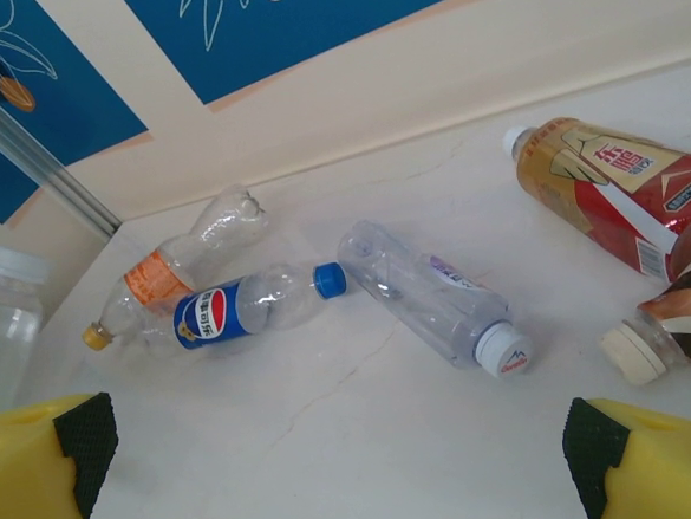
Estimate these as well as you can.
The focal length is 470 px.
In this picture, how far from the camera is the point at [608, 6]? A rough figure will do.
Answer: 17 inches
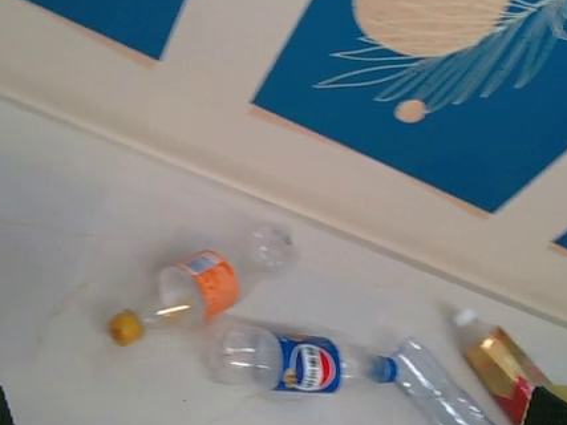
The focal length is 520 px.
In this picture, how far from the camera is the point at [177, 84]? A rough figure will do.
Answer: 26 inches
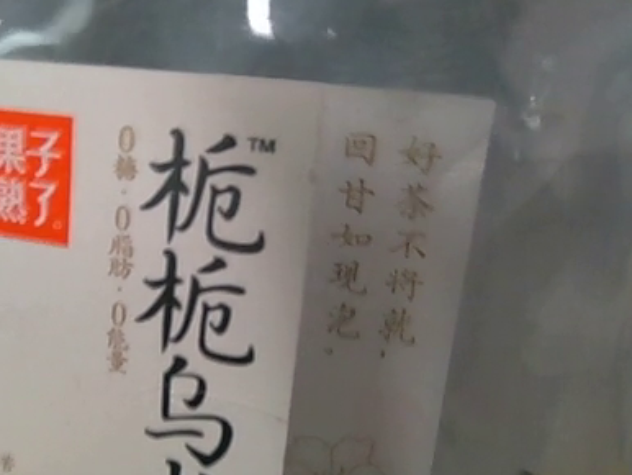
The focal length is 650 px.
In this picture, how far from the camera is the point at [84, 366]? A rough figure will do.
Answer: 2 inches
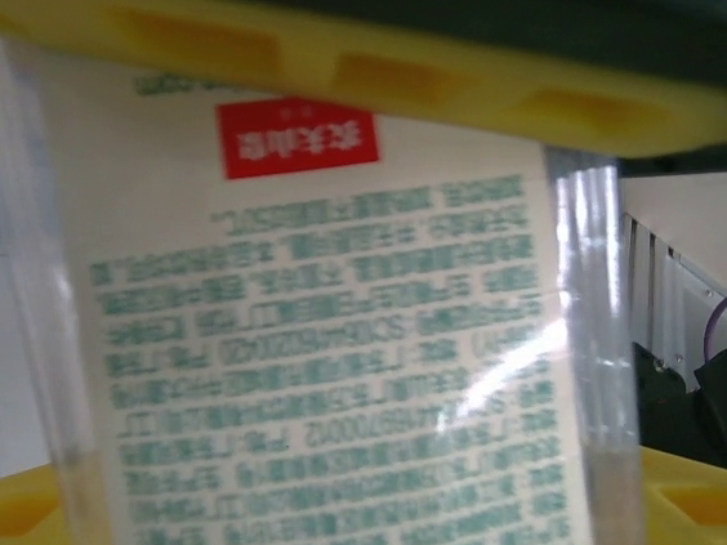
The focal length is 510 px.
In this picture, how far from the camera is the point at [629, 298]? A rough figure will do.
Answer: 21 inches
